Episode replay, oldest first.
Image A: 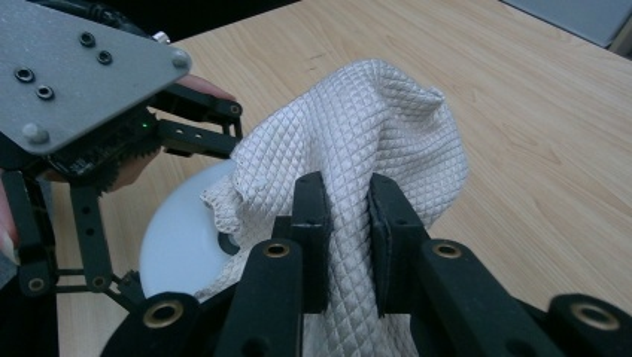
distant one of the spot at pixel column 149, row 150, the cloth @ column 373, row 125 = the spot at pixel column 149, row 150
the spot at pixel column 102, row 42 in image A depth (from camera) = 119 mm
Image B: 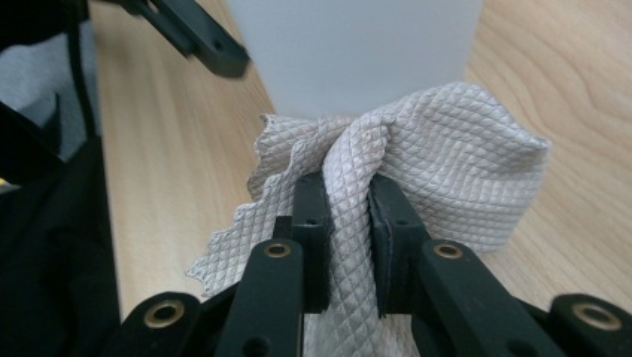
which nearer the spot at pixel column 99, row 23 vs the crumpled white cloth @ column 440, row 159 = the crumpled white cloth @ column 440, row 159
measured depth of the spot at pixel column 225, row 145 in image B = 194 mm
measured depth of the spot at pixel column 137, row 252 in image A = 261 mm
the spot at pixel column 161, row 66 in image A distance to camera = 131 mm
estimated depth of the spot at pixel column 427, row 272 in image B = 64 mm
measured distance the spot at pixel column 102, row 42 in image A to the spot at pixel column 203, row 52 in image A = 346 mm
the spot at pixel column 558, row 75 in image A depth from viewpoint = 352 mm
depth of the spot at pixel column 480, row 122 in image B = 98 mm
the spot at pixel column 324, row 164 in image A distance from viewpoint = 100 mm
